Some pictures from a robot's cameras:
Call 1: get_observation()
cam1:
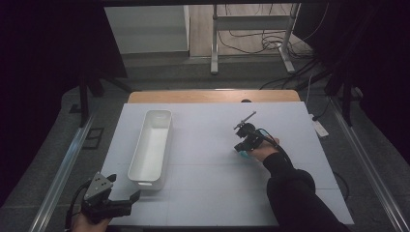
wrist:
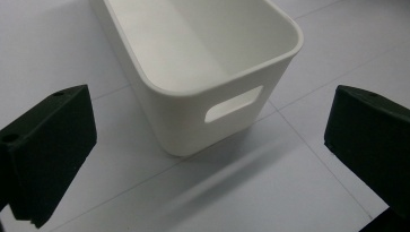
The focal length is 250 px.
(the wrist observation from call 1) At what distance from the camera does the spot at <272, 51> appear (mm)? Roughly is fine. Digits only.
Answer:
170
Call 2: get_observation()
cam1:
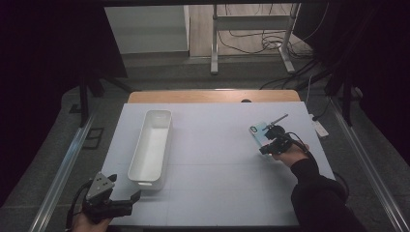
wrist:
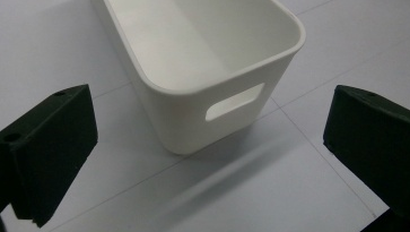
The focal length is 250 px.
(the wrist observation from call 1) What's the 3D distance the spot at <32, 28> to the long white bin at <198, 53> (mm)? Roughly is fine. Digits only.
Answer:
193
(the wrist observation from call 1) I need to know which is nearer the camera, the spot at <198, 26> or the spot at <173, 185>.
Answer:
spot at <173, 185>
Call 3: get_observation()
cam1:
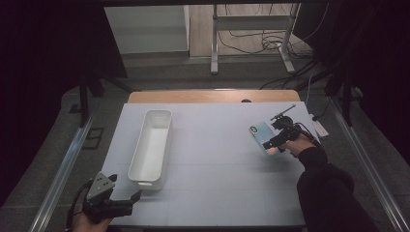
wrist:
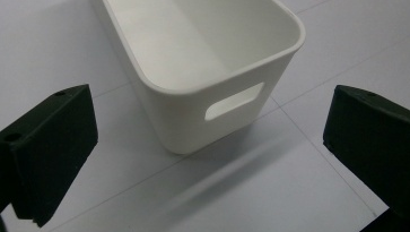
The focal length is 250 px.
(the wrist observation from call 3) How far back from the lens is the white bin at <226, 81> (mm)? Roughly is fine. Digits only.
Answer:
121
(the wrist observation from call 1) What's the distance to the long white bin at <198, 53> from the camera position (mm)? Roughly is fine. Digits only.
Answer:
259
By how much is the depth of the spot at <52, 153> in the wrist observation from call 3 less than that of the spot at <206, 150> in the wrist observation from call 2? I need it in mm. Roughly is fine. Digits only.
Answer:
135
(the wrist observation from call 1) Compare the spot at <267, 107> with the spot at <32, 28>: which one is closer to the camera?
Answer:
spot at <267, 107>
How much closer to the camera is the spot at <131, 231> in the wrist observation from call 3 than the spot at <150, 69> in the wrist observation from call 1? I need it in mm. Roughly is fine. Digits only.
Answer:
77
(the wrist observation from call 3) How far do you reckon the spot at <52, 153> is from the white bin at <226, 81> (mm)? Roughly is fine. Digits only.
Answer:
81
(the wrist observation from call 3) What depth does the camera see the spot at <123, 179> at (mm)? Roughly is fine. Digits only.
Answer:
187
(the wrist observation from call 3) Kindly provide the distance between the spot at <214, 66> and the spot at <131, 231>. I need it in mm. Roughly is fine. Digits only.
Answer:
162
